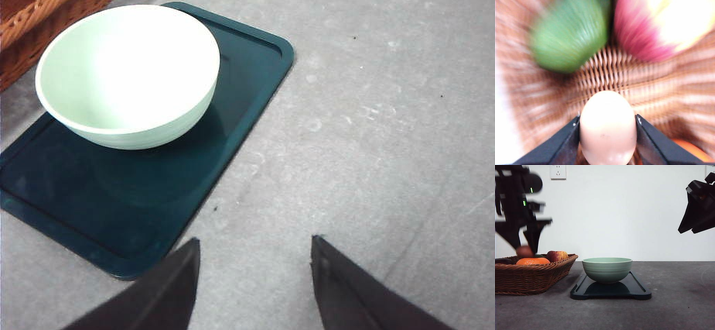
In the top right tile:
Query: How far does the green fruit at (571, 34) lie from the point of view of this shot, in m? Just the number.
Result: 0.127
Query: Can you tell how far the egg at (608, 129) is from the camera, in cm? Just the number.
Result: 9.6
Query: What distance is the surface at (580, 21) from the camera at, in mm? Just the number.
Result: 127
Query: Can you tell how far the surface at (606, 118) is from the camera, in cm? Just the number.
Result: 9.8
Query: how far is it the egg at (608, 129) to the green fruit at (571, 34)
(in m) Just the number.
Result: 0.080
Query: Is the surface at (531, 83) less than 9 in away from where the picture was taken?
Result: Yes
